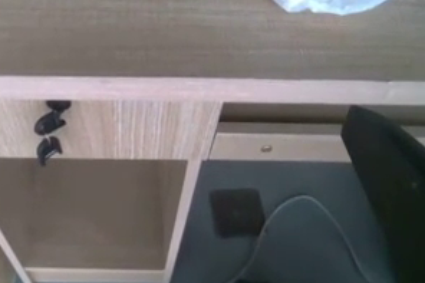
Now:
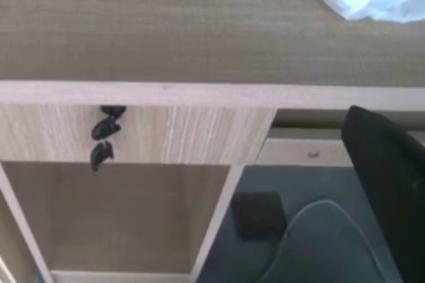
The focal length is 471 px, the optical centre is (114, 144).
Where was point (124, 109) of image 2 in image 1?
[69, 104]
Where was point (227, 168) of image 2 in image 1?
[185, 163]
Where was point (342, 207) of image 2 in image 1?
[319, 203]
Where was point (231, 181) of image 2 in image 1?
[191, 176]
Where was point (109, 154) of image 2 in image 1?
[57, 149]
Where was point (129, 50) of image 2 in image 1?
[70, 45]
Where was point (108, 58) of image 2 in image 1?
[48, 52]
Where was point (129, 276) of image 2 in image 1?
[104, 273]
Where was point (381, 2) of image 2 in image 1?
out of view
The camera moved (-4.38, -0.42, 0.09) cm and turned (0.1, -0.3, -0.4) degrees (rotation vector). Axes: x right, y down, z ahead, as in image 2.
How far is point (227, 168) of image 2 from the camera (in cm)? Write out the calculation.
Match in image 1: (185, 163)
Lens distortion: small
Corrected for the turn = (185, 163) rotated by (-0.1, 0.3, 0.4) degrees = (187, 164)
Disparity in x = 187 - 227 = -40 px
Pixels from centre = 187 - 114 = 73 px
Depth = (focal length × move right - pixels from centre × move ahead) / disparity = (471 × (-4.38) - 73 × 0.09) / (-40) = (-2062.98 - 6.57) / (-40) = -2069.55 / (-40) = 51.7 cm
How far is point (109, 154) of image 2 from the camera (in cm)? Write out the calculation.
Match in image 1: (57, 149)
Lens distortion: small
Corrected for the turn = (57, 149) rotated by (-0.1, 0.3, 0.4) degrees = (59, 149)
Disparity in x = 59 - 109 = -50 px
Pixels from centre = 59 - 114 = -55 px
Depth = (focal length × move right - pixels from centre × move ahead) / disparity = (471 × (-4.38) - (-55) × 0.09) / (-50) = (-2062.98 - (-4.95)) / (-50) = -2058.03 / (-50) = 41.2 cm
